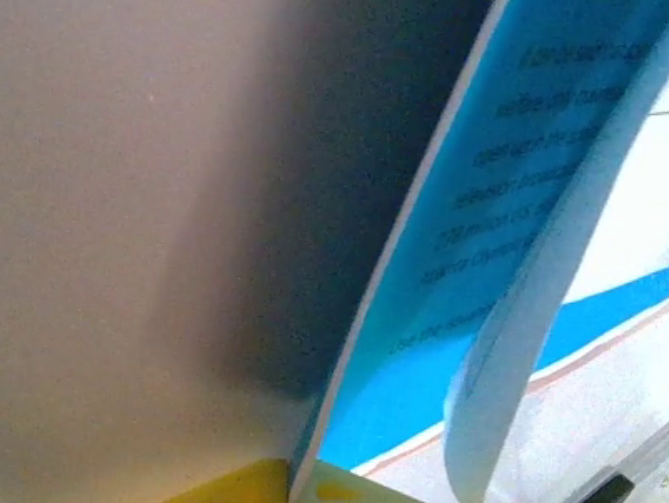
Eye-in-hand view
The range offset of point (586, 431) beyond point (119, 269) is 20.5 cm.
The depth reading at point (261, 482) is 8.2 cm.
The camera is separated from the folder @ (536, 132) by 9.2 cm.
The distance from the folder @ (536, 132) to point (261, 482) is 5.9 cm.
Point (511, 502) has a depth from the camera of 25.3 cm.
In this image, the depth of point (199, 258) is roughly 6.7 cm.
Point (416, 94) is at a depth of 7.6 cm.
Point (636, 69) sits 10.1 cm from the camera.
